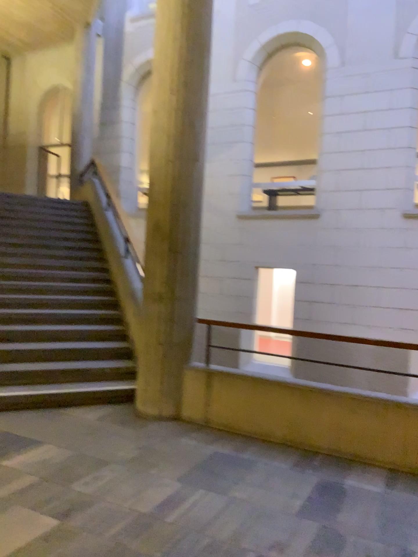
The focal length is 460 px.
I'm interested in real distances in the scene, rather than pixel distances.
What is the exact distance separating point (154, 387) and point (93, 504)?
1.62 m

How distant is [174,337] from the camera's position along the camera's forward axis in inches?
168

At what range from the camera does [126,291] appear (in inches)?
180

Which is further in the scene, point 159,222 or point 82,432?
point 159,222

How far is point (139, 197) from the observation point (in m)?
4.37

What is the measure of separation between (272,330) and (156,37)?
2.84m

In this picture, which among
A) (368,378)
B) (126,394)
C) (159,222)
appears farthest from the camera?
(126,394)

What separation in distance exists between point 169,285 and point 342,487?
214 centimetres

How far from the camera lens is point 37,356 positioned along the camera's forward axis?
4828 millimetres

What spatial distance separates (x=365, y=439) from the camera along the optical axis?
3516 millimetres

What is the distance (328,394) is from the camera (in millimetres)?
3676

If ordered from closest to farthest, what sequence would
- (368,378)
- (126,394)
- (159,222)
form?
1. (368,378)
2. (159,222)
3. (126,394)

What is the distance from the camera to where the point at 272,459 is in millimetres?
3439

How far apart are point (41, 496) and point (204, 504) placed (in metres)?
0.96

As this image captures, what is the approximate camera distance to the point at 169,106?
420 cm

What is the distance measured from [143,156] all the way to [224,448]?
2.64 m

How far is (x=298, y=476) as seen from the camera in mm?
3166

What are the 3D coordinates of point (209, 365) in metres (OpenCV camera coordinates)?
(0.01, 0.85, 4.22)

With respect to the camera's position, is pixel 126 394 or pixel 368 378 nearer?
pixel 368 378

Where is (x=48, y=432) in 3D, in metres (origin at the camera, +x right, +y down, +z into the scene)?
(-1.27, 1.28, 3.69)

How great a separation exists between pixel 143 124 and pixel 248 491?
3.21 m

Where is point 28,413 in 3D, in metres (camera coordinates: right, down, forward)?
(-1.60, 1.26, 4.14)
